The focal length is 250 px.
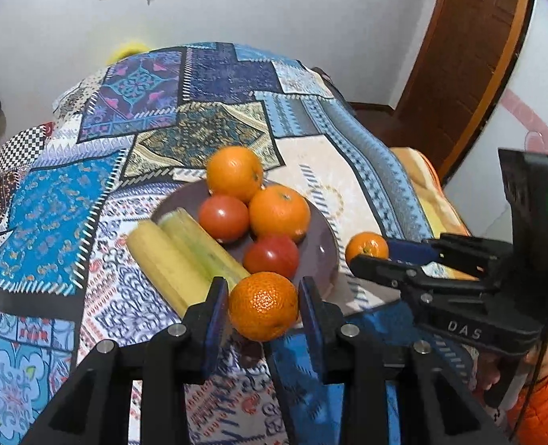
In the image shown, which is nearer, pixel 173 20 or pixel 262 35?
pixel 173 20

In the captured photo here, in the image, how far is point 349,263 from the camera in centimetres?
16.8

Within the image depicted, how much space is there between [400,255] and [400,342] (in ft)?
0.317

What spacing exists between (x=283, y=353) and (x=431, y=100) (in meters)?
2.196

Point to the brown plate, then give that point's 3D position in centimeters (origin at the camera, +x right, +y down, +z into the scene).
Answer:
(322, 245), at (5.1, 2.4, 25.3)

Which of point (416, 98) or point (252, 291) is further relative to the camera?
point (416, 98)

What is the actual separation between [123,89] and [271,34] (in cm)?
115.3

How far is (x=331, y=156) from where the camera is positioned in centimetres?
35.6

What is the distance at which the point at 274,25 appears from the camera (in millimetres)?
1080

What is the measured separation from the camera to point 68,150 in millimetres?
312

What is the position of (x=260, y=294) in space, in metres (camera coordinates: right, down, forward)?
(-0.006, 0.033, 0.111)

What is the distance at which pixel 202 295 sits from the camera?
14.8cm

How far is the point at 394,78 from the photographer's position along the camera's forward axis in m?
1.730

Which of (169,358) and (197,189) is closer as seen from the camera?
(169,358)

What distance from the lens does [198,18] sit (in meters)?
0.893

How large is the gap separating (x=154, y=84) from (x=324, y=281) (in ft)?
1.551

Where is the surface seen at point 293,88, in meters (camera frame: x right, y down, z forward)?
(0.045, -0.288, 0.475)

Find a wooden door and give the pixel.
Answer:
(464, 56)

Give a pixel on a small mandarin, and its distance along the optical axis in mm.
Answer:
[263,305], 108 mm

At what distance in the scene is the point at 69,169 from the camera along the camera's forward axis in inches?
11.83
